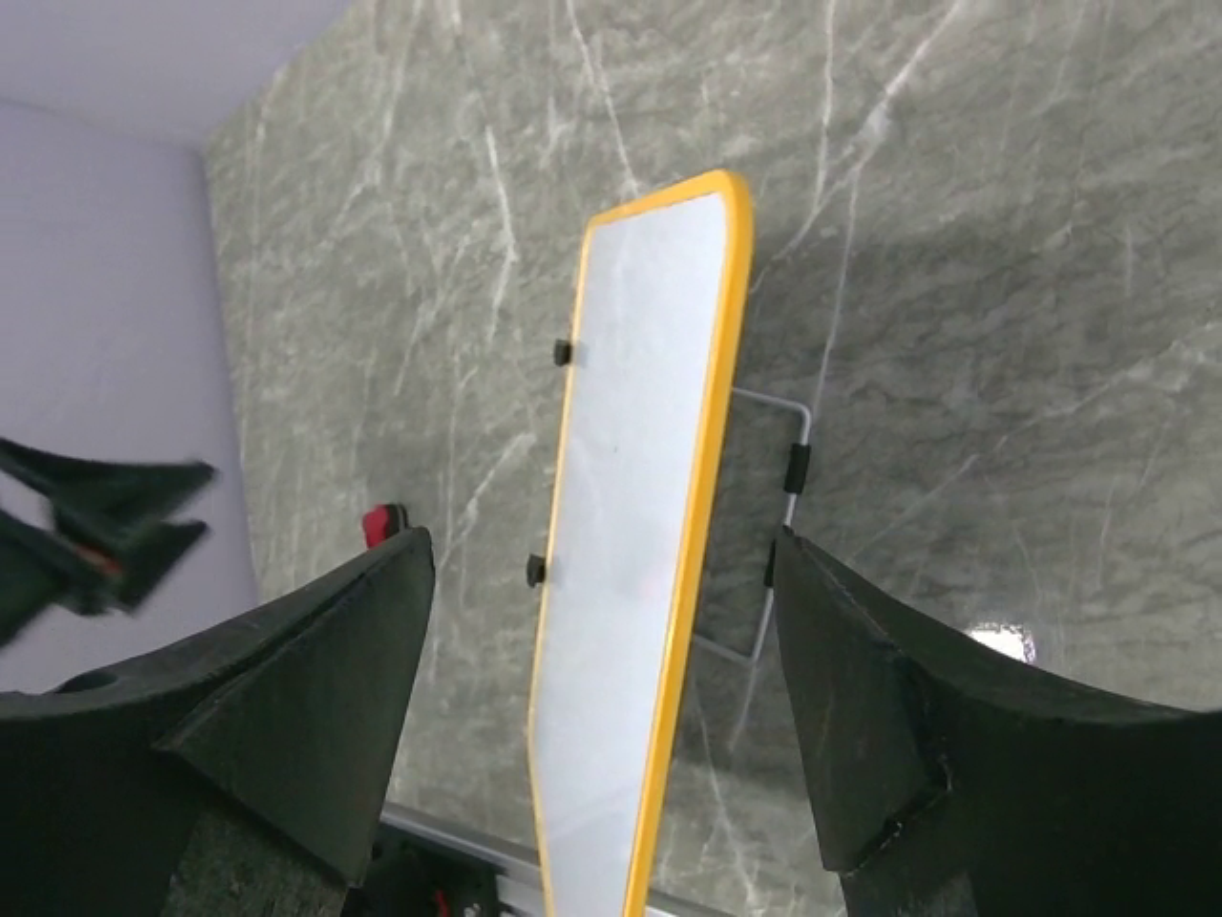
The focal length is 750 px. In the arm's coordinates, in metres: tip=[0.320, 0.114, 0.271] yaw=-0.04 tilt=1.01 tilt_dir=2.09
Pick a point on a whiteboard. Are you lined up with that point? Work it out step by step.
Whiteboard: at (663, 256)
Where the gripper would land if lowered straight down: (983, 461)
Gap right in the picture ≈ -0.068 m
Gap up in the picture ≈ 0.079 m
Picture right, in the arm's axes = (cos(yaw), sin(yaw)) = (cos(-0.04), sin(-0.04)) = (0.999, -0.040)
Picture up, in the arm's axes = (-sin(yaw), cos(yaw)) = (0.040, 0.999)
Move = gap right * picture right + gap up * picture up = -0.068 * (0.999, -0.040) + 0.079 * (0.040, 0.999) = (-0.065, 0.082) m
Goal = tip + move = (0.320, 0.114) + (-0.065, 0.082) = (0.255, 0.196) m
Length of the move = sqrt((-0.065)^2 + 0.082^2) = 0.105 m
Lined up (within 0.02 m)? 0.105 >= 0.02, so no
